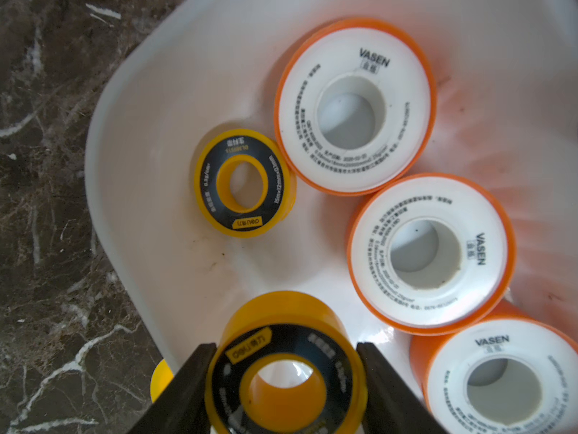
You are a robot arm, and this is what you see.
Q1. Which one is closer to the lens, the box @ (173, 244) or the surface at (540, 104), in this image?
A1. The surface at (540, 104)

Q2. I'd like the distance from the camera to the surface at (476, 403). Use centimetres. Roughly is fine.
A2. Around 13 cm

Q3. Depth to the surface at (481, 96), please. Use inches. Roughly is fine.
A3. Around 4 in

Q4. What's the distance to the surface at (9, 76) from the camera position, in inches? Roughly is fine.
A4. Around 7 in

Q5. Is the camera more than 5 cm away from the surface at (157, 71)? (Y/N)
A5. Y

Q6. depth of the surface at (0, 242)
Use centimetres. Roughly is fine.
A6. Around 19 cm

